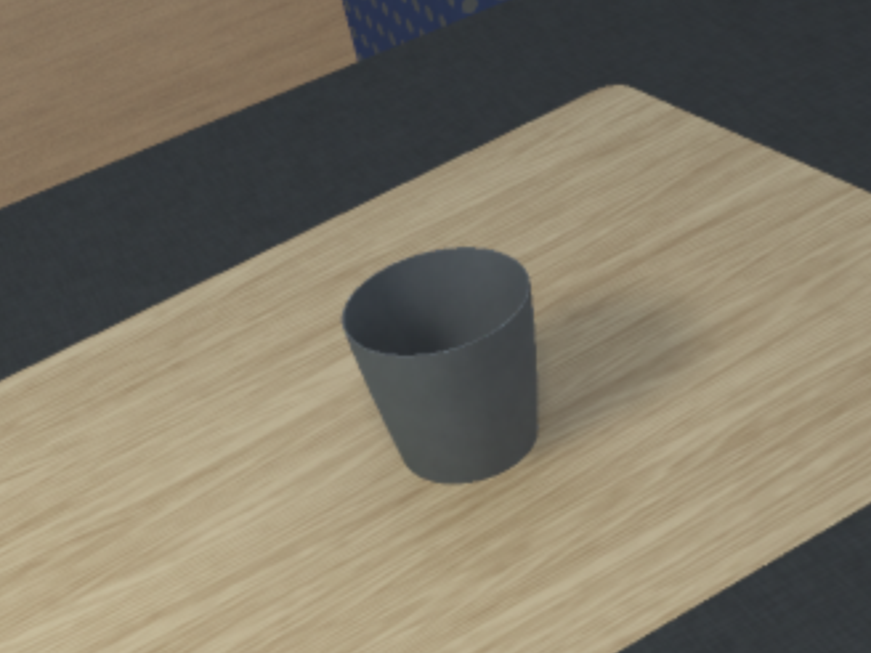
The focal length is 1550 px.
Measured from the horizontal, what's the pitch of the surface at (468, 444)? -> 82 deg
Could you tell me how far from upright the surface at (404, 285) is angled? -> 5 deg
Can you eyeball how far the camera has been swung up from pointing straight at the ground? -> 57 deg
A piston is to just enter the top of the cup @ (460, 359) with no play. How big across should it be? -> 3.5 inches
